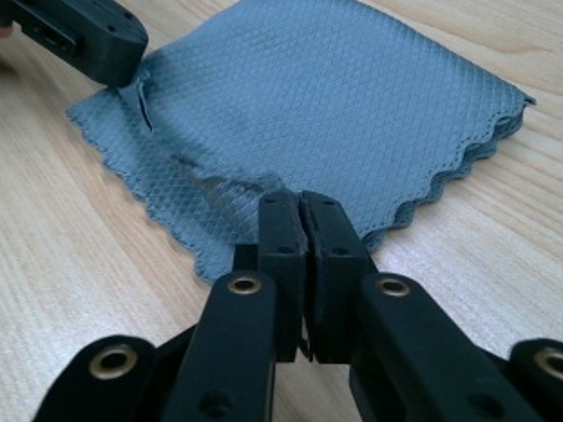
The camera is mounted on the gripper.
Q1. Can you estimate how far pixel (218, 214) is from pixel (8, 111)?
[a] 3.2 cm
[b] 6.3 cm
[c] 24.0 cm
[d] 12.3 cm
A1. [d]

Q2. Can you tell me which is farther away, pixel (8, 111) or pixel (243, 292)?
[a] pixel (8, 111)
[b] pixel (243, 292)
A2. [a]

Q3. which one closer to camera, pixel (326, 35) or pixel (127, 292)?
[a] pixel (326, 35)
[b] pixel (127, 292)
A3. [b]

Q4. How far back from the lens is pixel (218, 214)?
[a] 11.1 cm
[b] 19.1 cm
[c] 6.5 cm
[d] 32.7 cm
A4. [a]

